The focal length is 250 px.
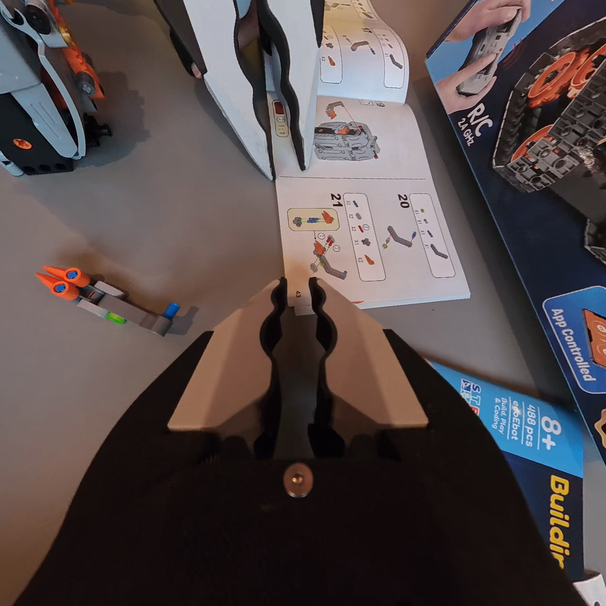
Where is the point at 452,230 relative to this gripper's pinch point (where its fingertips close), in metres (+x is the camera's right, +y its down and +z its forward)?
(0.115, -0.042, 0.040)

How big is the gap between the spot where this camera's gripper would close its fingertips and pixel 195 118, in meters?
0.152

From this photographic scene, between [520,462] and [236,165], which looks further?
[236,165]

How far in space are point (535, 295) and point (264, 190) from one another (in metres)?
0.185

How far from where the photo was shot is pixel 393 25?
267 mm

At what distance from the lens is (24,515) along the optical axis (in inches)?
4.25

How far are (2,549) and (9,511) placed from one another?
1.3 centimetres

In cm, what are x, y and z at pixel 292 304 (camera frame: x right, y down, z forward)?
(-0.7, 0.1, 15.5)

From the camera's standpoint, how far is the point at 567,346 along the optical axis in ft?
0.466

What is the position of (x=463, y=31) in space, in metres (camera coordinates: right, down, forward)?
(0.121, -0.205, 0.191)

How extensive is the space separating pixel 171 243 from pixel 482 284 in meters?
0.213

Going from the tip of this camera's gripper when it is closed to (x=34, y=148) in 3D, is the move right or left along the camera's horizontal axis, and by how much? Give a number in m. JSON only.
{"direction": "left", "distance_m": 0.150}

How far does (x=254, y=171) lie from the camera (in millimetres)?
183

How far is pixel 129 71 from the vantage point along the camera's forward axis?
194 millimetres

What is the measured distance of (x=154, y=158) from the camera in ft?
0.570

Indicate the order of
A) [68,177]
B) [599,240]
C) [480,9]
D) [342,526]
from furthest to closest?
1. [480,9]
2. [68,177]
3. [599,240]
4. [342,526]

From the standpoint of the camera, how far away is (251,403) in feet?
0.226

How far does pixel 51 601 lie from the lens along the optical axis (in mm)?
39

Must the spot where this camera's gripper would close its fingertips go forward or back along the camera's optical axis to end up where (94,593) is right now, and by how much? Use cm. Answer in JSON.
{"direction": "back", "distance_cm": 11.5}

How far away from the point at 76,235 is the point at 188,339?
92mm

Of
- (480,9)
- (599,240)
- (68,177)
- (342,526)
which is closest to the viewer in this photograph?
(342,526)

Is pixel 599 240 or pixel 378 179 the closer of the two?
pixel 599 240

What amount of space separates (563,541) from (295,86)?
0.294 metres

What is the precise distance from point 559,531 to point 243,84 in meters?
0.299

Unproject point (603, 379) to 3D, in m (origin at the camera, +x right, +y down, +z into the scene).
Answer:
(0.154, 0.039, 0.130)

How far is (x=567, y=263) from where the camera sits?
0.142m
